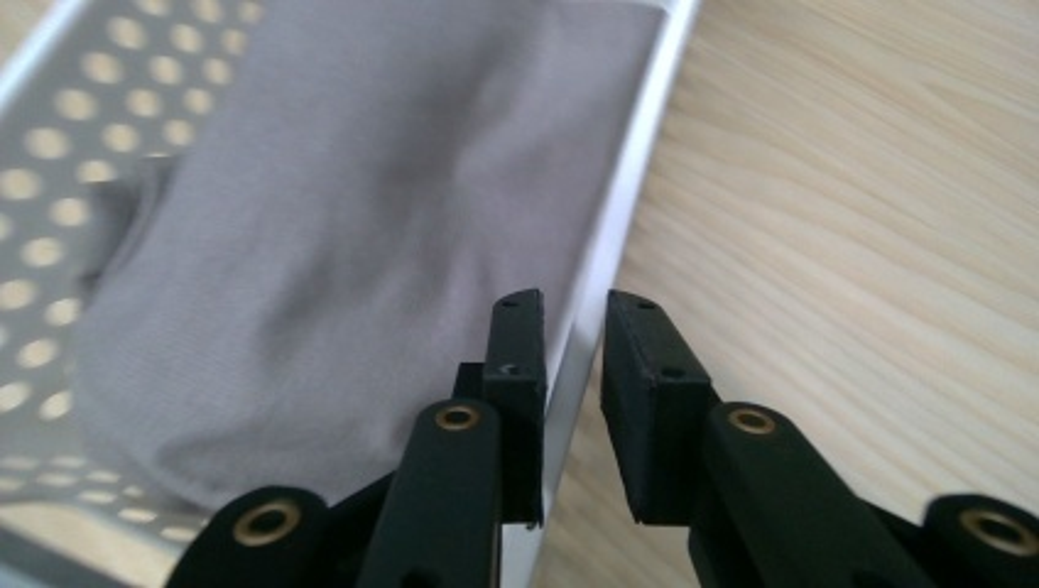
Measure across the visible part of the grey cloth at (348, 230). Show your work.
True span ≈ 15.4 cm
Edge pixels: (175, 172), (560, 303)
Span in the image = √((560 - 175)² + (303 - 172)²) = 407 px
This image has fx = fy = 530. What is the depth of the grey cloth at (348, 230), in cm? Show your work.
Distance = focal length × true span / span in the image = 530 × 15.4 / 407 = 20.1 cm
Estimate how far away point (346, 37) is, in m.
0.22
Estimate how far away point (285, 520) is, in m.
0.06
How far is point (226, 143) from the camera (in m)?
0.20
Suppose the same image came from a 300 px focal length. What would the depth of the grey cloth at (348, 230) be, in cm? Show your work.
Distance = focal length × true span / span in the image = 300 × 15.4 / 407 = 11.4 cm
